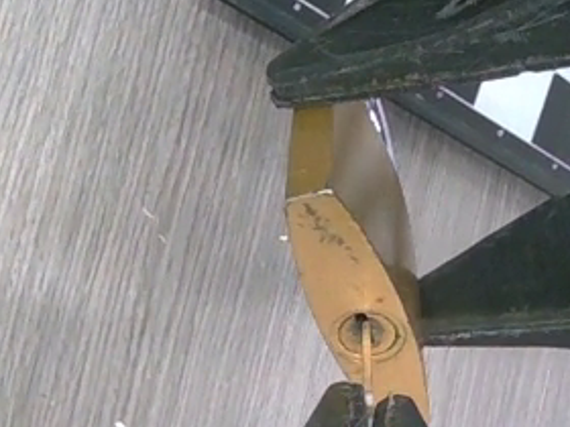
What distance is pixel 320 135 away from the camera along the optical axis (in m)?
0.17

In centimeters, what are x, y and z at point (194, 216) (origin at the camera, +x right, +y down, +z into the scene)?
(-3.3, 0.2, 33.7)

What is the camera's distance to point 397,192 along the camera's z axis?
202mm

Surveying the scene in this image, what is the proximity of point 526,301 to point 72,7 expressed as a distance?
19.4 centimetres

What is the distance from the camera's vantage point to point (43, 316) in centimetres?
31.2

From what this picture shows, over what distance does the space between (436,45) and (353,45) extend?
20 millimetres

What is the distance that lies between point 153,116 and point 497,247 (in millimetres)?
154

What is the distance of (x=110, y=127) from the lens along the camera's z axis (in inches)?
12.75

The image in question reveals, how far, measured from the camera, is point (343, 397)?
5.36 inches

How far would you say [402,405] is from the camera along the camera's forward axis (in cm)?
12.9

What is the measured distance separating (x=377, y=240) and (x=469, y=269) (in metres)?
0.06

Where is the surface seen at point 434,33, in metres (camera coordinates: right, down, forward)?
(0.028, -0.033, 0.163)

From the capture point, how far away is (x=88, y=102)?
1.051 feet

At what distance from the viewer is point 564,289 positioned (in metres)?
0.20

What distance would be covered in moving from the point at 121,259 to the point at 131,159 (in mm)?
36

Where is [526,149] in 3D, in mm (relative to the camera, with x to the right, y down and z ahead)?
(108, -28, 386)

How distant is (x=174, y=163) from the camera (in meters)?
0.33

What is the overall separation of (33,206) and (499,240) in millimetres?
164
